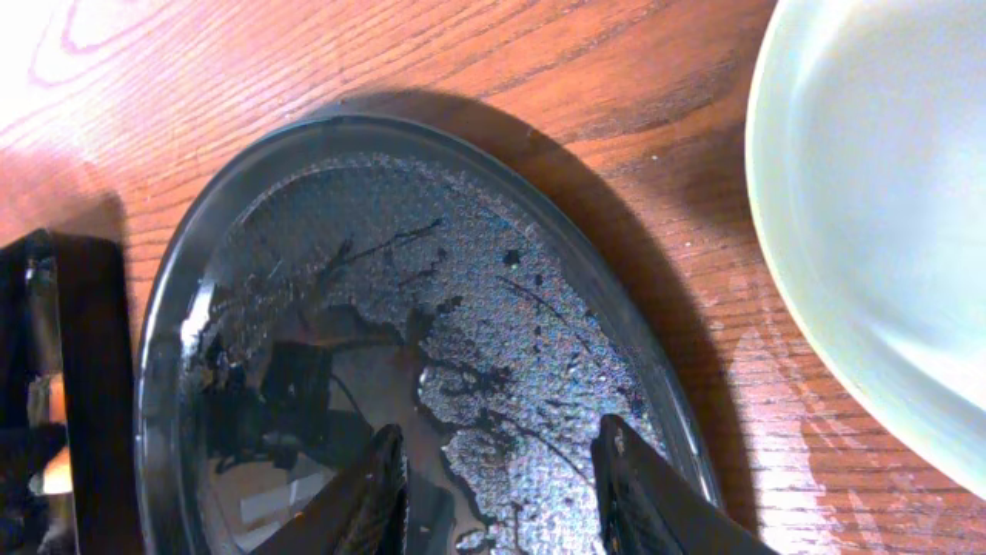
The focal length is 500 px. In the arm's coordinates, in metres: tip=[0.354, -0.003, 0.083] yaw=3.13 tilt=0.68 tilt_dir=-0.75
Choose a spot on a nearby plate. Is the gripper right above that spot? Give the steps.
Nearby plate: pixel (892, 216)
Where the gripper would land: (626, 379)
Offset right in the picture ≈ 0.072 m
Offset up in the picture ≈ 0.051 m
Picture right, in the arm's axes = (cos(yaw), sin(yaw)) = (cos(3.13), sin(3.13)) = (-1.000, 0.012)
Picture up, in the arm's axes = (-sin(yaw), cos(yaw)) = (-0.012, -1.000)
Move = offset right * picture right + offset up * picture up = 0.072 * (-1.000, 0.012) + 0.051 * (-0.012, -1.000) = (-0.073, -0.050) m
New position = tip + move = (0.354, -0.003) + (-0.073, -0.050) = (0.281, -0.053) m
Length of the move = sqrt((-0.073)^2 + (-0.050)^2) = 0.088 m
Lined up (within 0.02 m)? 0.088 >= 0.02, so no
